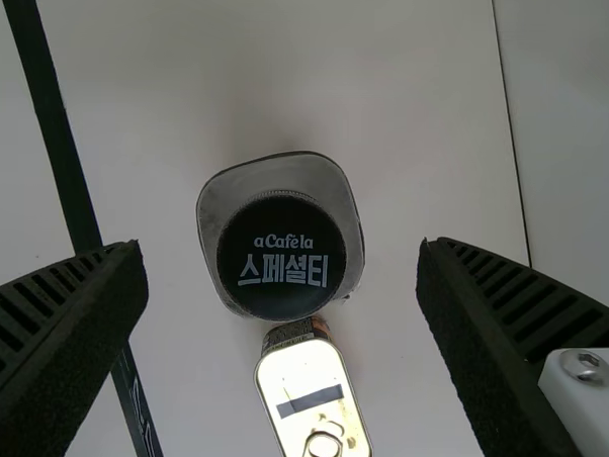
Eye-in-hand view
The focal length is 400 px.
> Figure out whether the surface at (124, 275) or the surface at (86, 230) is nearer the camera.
The surface at (124, 275).
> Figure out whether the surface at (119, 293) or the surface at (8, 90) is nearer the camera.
The surface at (119, 293).
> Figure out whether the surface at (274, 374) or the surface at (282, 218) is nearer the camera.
The surface at (282, 218).
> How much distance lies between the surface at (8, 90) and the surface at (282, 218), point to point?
25.3 centimetres.
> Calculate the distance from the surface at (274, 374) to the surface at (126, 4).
25.8 centimetres.
